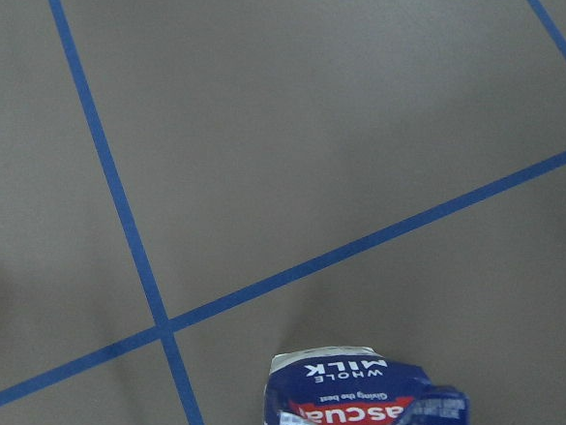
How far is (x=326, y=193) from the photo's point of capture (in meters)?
0.360

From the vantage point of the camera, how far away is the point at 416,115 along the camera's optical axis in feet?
1.229

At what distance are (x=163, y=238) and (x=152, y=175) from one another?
0.053 meters

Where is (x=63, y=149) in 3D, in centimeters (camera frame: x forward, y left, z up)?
(37.1, 17.9, 5.1)

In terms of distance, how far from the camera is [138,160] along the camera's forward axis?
1.208ft

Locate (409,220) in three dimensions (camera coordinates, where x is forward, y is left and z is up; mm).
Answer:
(353, -100, -6)

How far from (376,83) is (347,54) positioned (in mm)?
37

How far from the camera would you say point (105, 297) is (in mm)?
342

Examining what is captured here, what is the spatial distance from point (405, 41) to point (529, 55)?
0.109 meters

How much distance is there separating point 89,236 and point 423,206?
263 millimetres

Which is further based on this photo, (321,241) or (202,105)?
(202,105)

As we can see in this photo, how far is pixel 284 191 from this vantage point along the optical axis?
14.18 inches

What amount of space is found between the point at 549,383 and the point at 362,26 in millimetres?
323

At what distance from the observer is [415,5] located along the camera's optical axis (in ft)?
1.314

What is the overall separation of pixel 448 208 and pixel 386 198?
4.9cm

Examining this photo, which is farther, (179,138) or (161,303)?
(179,138)

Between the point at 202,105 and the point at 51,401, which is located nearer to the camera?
the point at 51,401

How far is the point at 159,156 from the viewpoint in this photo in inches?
14.52

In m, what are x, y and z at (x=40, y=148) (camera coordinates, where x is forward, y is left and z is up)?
(0.372, 0.199, 0.052)

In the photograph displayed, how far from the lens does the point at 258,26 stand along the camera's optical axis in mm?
397

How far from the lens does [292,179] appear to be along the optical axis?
1.190 ft
